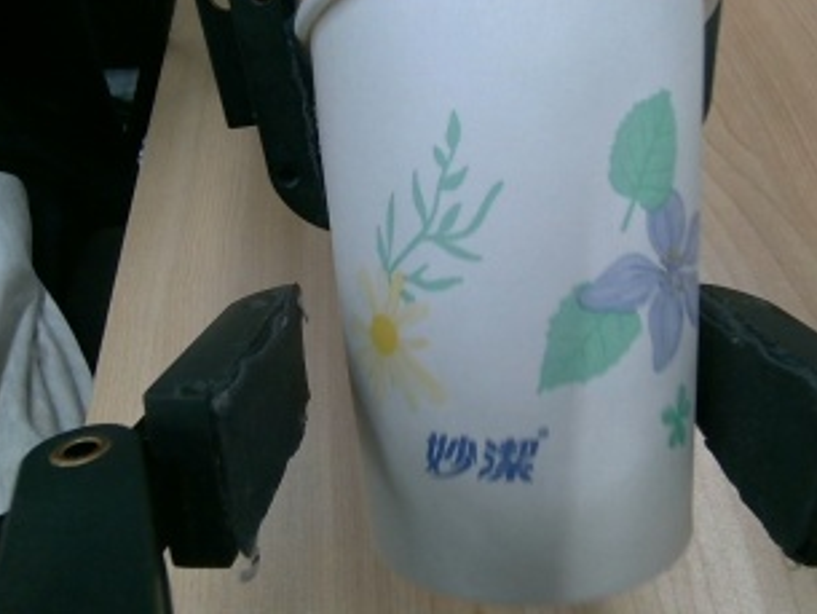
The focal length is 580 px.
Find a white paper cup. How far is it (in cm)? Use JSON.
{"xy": [507, 81], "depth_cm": 6.5}
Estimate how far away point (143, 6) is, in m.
0.376
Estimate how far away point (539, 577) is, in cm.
8.9
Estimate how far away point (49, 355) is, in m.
0.238
